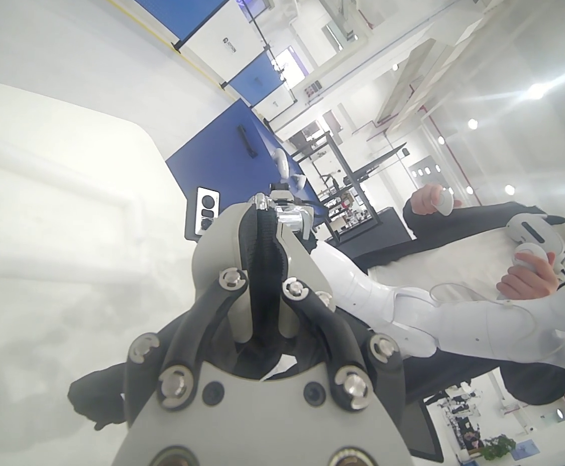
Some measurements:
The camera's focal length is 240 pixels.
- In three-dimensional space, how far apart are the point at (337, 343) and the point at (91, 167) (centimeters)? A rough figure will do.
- 51 cm.
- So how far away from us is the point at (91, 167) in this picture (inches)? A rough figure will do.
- 16 in.
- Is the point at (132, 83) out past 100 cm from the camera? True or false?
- True.
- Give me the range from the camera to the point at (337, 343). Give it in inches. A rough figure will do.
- 3 in.
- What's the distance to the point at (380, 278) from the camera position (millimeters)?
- 710 mm.
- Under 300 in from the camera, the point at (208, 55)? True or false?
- True.
